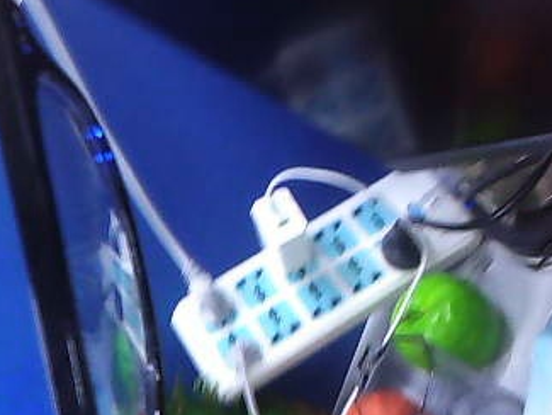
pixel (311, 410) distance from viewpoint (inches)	27.7
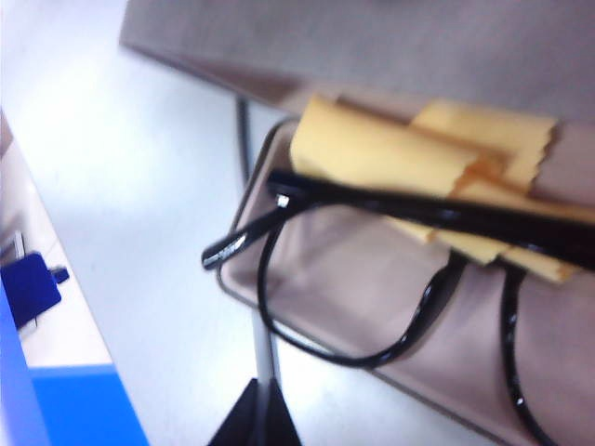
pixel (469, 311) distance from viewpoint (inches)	4.5
